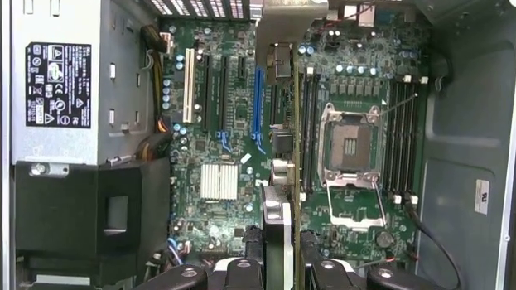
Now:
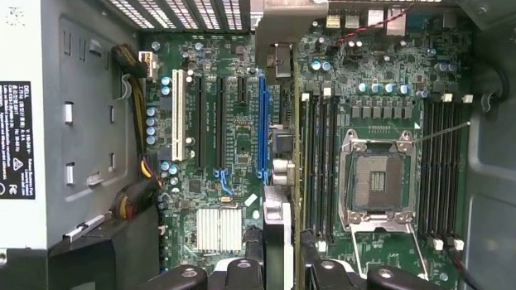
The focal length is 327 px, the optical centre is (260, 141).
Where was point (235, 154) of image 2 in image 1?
[234, 120]
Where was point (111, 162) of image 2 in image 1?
[136, 118]
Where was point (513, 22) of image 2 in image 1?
[452, 18]
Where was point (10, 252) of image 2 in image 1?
[71, 166]
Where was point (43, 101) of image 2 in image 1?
[99, 59]
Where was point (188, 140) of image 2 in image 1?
[196, 106]
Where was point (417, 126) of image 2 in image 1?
[383, 102]
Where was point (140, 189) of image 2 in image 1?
[158, 138]
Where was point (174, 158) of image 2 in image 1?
[184, 121]
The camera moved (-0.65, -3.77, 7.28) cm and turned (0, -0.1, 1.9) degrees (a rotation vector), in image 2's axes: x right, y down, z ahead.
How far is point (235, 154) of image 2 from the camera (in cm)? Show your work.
Match in image 1: (234, 120)
Lens distortion: small
With the camera's turn undone = (234, 120) rotated by (0, 0.1, -1.9) degrees = (234, 121)
Disparity in y = 121 − 154 = -33 px
Pixels from centre = 121 − 141 = -20 px
Depth = (focal length × move down − pixels from centre × move ahead) ÷ disparity = (327 × (-3.77) − (-20) × 7.28) ÷ (-33) = (-1232.79 − (-145.6)) ÷ (-33) = -1087.19 ÷ (-33) = 32.9 cm
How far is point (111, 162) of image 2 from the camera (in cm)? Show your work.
Match in image 1: (136, 118)
Lens distortion: small
With the camera's turn undone = (136, 118) rotated by (0, 0.1, -1.9) degrees = (136, 122)
Disparity in y = 122 − 162 = -40 px
Pixels from centre = 122 − 141 = -19 px
Depth = (focal length × move down − pixels from centre × move ahead) ÷ disparity = (327 × (-3.77) − (-19) × 7.28) ÷ (-40) = (-1232.79 − (-138.32)) ÷ (-40) = -1094.47 ÷ (-40) = 27.4 cm
